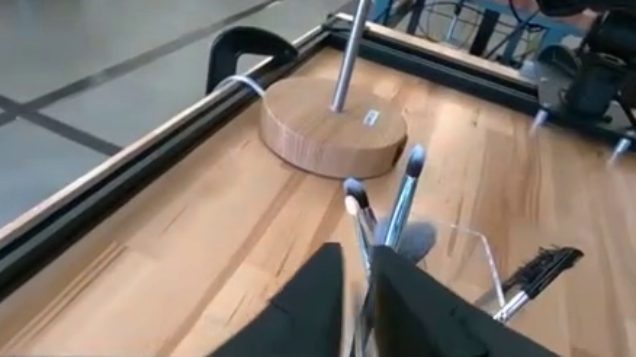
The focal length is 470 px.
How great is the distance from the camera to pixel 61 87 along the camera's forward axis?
223.7 cm

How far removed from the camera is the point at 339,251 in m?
0.098

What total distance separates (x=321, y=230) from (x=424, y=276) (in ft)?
0.923

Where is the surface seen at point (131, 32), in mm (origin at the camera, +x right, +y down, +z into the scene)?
(-1164, -909, 2950)

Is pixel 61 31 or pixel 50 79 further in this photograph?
pixel 61 31

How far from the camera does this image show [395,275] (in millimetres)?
88

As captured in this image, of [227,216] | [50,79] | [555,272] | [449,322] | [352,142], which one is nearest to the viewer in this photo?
[449,322]

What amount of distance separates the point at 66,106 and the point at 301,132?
2050 millimetres

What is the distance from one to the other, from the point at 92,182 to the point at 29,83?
2.270 m

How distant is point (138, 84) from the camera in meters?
2.423

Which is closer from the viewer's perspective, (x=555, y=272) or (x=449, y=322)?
(x=449, y=322)

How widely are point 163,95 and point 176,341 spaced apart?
7.471 feet

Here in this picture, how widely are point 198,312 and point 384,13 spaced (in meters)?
1.600

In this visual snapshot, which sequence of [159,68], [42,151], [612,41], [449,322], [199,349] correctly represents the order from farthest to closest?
[159,68] → [42,151] → [612,41] → [199,349] → [449,322]

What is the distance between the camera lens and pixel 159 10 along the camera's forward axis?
11.007 feet

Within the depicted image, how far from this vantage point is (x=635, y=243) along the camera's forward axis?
0.437m

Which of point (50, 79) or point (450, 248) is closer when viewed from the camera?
point (450, 248)

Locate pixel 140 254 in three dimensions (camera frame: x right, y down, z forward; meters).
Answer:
(-0.119, 0.051, 0.313)

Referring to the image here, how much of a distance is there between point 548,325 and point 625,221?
20.9 centimetres

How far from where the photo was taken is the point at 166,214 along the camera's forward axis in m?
0.350

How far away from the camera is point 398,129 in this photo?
0.455 m

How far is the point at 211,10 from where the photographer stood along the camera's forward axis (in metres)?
3.560

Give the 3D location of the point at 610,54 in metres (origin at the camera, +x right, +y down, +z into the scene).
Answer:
(0.361, -0.153, 0.576)
